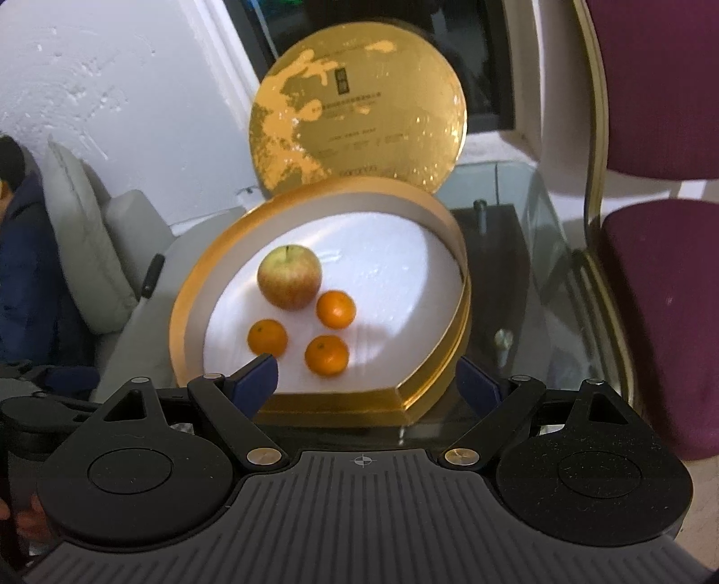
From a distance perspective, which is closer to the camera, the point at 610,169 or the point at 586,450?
the point at 586,450

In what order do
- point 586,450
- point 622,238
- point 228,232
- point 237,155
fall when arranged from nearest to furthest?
point 586,450 < point 622,238 < point 228,232 < point 237,155

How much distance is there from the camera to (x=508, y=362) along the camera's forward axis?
33.1 centimetres

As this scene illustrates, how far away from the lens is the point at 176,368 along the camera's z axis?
1.053ft

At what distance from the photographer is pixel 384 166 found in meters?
0.489

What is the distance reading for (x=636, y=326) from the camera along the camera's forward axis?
11.76 inches

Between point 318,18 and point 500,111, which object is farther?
point 500,111

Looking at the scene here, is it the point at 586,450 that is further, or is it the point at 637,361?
the point at 637,361

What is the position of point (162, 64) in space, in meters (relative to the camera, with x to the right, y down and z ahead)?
(-0.367, -0.391, 0.426)

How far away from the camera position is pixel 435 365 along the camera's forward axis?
271mm

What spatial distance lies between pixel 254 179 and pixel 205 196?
0.143 m

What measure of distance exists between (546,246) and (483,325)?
0.562 ft

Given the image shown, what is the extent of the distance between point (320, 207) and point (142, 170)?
484 mm

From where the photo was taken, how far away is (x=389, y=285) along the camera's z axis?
0.401 metres

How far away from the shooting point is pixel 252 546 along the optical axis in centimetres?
3.4

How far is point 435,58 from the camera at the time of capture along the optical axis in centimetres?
43.2

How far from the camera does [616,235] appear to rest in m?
0.371

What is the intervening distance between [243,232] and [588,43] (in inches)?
22.73

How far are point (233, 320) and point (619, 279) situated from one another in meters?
0.521

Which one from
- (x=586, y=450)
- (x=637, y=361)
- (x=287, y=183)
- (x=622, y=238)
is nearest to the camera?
(x=586, y=450)

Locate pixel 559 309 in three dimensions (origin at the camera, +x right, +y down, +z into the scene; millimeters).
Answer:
(235, 34, 363)

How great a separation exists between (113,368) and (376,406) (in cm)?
51.6

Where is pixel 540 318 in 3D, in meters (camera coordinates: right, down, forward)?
(0.207, 0.043, 0.361)
